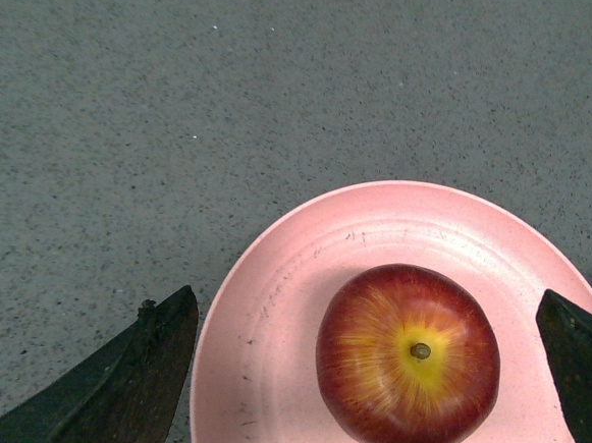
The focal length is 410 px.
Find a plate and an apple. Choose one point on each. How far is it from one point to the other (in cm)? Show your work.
Plate: pixel (284, 316), depth ≈ 22.1 cm
Apple: pixel (408, 357), depth ≈ 15.5 cm
Offset across the image ≈ 5.4 cm
Depth offset = 22.1 − 15.5 = 6.6 cm
Straight-line distance = √(offset across the image² + depth offset²) = √(5.4² + 6.6²) = 8.5 cm
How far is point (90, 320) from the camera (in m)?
0.219
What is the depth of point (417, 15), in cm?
36.6
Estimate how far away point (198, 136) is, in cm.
28.1
